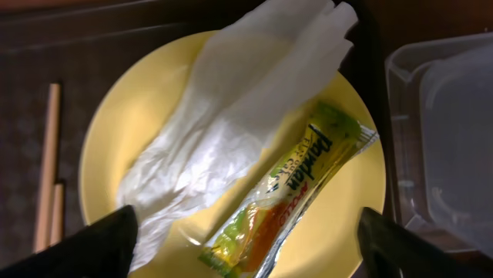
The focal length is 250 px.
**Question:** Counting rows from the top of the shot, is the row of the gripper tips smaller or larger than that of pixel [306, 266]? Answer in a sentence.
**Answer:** The row number is smaller for the gripper tips.

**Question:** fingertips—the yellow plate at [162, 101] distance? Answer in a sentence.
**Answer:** Distance from the claw tips to the yellow plate at [162, 101] is estimated at 10.7 cm.

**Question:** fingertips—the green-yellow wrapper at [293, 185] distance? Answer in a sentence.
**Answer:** Distance from the claw tips to the green-yellow wrapper at [293, 185] is estimated at 7.0 cm.

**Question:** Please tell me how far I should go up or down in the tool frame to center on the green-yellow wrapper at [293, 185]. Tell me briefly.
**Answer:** You'd move 2.1 cm down.

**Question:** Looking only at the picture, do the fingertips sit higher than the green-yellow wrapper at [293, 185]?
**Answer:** No.

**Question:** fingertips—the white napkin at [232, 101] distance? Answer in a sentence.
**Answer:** Distance from the claw tips to the white napkin at [232, 101] is estimated at 7.6 cm.

